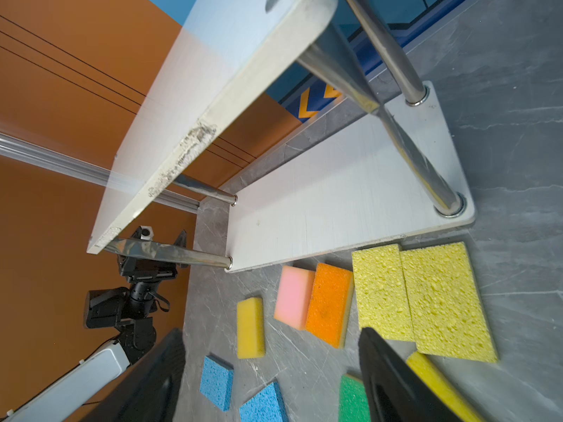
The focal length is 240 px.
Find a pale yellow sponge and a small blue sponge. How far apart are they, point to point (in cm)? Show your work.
Pale yellow sponge: at (383, 305), depth ≈ 34.2 cm
Small blue sponge: at (219, 374), depth ≈ 57.6 cm
Difference across the image ≈ 38.2 cm
Depth difference = 57.6 - 34.2 = 23.4 cm
Total distance = sqrt(difference across the image^2 + depth difference^2) = sqrt(38.2^2 + 23.4^2) = 44.8 cm
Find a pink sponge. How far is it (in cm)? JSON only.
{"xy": [296, 283], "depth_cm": 45.4}
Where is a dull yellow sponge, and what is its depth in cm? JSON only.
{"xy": [249, 308], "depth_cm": 54.2}
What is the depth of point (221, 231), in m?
0.79
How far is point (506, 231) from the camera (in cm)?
27.8
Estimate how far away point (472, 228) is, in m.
0.30
